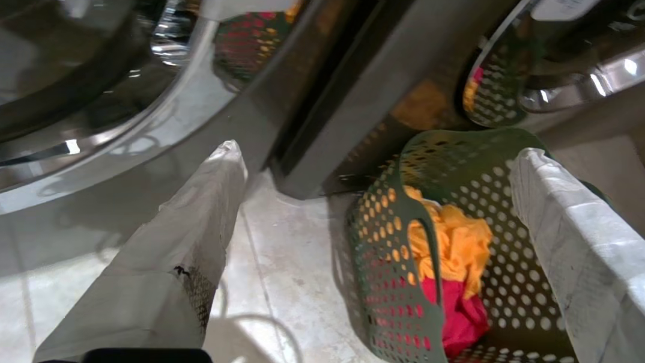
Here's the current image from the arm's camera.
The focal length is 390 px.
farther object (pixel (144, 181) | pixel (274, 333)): pixel (274, 333)
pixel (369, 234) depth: 64 cm
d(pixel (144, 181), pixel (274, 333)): 37 cm
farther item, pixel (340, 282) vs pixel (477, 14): pixel (340, 282)
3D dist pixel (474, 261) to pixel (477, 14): 47 cm
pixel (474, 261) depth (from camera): 68 cm
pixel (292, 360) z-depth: 67 cm
